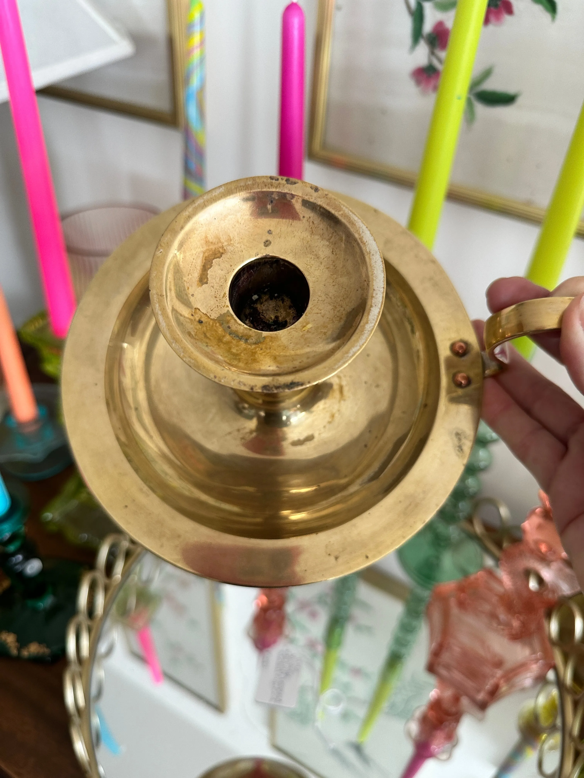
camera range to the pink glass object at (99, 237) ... 46 cm
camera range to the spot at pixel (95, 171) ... 47 cm
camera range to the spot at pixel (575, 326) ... 28 cm
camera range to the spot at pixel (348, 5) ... 34 cm
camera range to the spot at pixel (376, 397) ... 32 cm
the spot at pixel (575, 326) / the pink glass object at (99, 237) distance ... 29 cm
